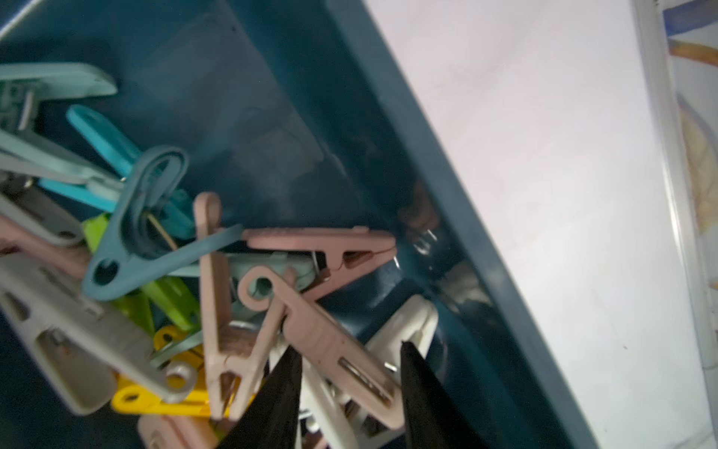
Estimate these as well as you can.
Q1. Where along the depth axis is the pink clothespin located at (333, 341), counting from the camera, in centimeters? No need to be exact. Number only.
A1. 9

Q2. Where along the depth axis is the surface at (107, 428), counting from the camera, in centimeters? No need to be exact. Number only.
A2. 10

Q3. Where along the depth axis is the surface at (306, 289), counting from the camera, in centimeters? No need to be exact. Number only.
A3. 9

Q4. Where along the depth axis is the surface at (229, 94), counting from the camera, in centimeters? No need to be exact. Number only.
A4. 9

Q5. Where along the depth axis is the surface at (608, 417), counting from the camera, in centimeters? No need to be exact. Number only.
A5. 15

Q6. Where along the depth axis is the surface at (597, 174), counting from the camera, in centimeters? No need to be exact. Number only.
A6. 12

